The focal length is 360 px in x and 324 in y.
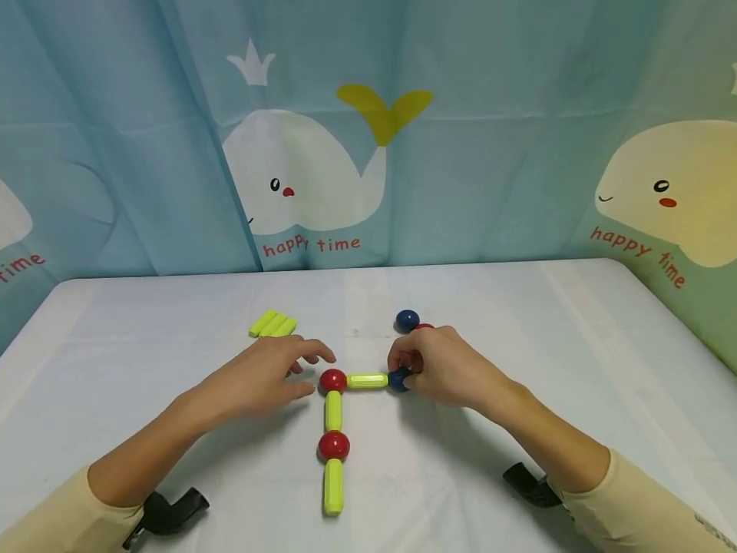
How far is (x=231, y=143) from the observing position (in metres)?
0.439

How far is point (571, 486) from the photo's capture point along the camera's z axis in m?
0.321

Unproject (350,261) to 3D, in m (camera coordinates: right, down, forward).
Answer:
(-0.032, -0.029, 0.654)

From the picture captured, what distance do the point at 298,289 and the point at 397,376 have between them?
0.245 metres

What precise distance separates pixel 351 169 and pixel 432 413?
1.247 ft

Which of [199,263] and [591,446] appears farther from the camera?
[199,263]

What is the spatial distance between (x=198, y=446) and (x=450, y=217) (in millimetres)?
501

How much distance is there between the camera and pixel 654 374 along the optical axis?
1.689 feet

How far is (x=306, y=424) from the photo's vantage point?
0.432m

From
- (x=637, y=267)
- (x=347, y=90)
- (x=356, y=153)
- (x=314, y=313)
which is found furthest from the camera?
(x=637, y=267)

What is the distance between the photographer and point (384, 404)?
1.503 feet

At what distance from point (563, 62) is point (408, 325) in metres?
0.398

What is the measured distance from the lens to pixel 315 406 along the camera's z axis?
1.477 ft

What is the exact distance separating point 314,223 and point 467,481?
44.7 cm

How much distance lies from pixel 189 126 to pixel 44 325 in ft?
1.302

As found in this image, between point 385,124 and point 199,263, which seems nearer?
point 385,124

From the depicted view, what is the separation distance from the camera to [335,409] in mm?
427

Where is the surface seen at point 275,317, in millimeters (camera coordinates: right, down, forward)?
(-142, 70, 547)

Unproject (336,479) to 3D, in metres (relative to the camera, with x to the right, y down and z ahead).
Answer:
(-0.033, 0.224, 0.361)

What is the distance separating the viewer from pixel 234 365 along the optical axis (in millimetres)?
344

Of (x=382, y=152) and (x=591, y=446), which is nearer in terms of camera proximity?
(x=591, y=446)

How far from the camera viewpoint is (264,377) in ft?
1.116

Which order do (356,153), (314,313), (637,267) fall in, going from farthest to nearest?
1. (637,267)
2. (314,313)
3. (356,153)
